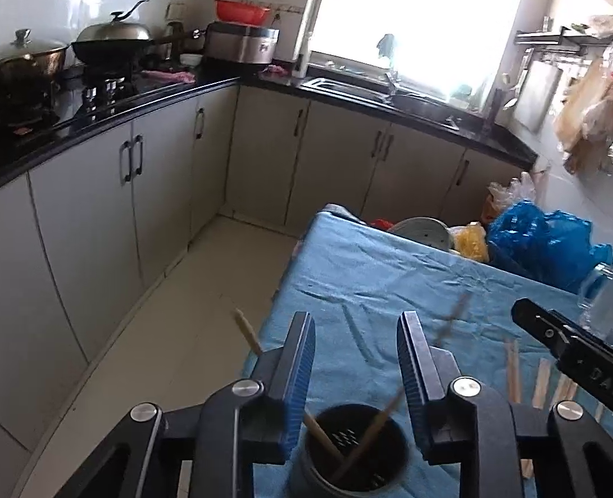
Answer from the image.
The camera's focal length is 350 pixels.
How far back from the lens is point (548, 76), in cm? 121.2 cm
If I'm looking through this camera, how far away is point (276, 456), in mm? 69 mm
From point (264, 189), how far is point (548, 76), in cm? 157.0 cm
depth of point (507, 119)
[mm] 1651 mm
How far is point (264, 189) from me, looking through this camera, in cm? 176.4 cm
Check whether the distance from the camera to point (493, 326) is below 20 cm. No
